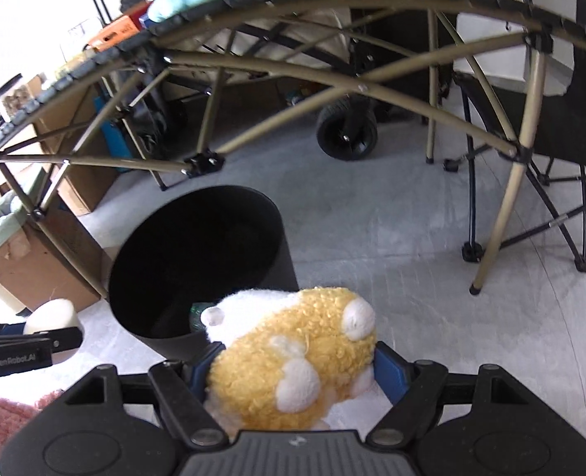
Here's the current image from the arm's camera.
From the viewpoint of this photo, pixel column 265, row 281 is 27 cm away.
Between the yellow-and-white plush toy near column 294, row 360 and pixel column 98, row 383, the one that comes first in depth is pixel column 98, row 383.
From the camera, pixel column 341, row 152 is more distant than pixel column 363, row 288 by 26 cm.
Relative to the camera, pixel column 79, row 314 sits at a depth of 66 cm.
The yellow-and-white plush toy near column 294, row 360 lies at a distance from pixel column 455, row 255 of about 58 cm.
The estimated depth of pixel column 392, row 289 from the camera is 55 cm.
